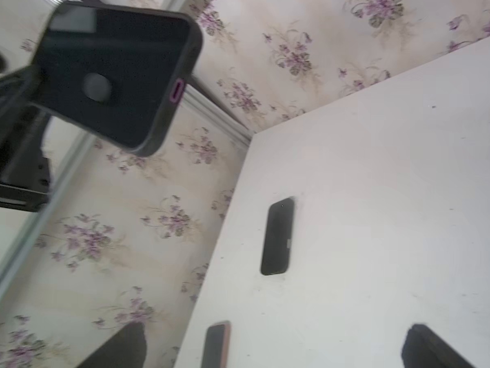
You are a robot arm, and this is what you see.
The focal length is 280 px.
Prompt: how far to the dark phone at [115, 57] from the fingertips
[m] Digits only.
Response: 0.162

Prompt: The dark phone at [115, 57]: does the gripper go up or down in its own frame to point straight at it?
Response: up

